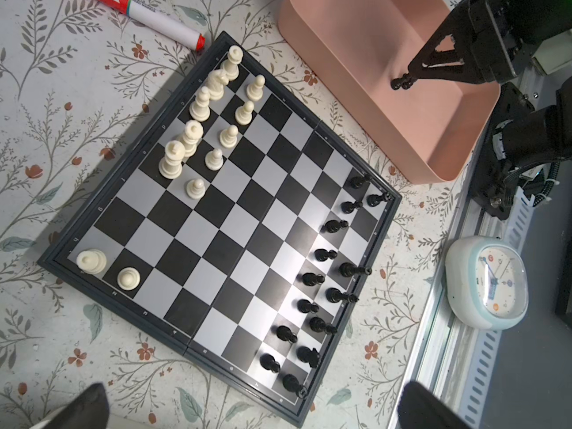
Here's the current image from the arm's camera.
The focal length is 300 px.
Question: Scanning sideways across the image, starting from which edge, right or left, would the clock at (484, 265) turn up sooner?
Answer: right

Question: If my eyes are on the clock at (484, 265) and I'm where the camera is, should I glance right or left to spot the black chessman at (307, 355)?
Answer: left

